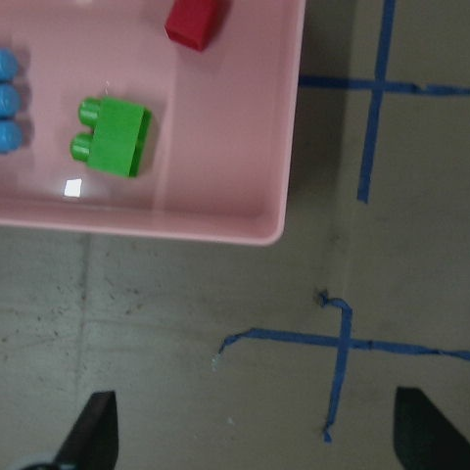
<question>In its own camera frame, must the tool tip rise or drop to point straight at the red block?</question>
<answer>up</answer>
<question>how far forward along the gripper's pointing direction is the red block relative to the finger tips
(Unit: m)</question>
<answer>0.242</answer>
<question>Relative to where the hand is now, is the red block left or right?</question>
<answer>left</answer>
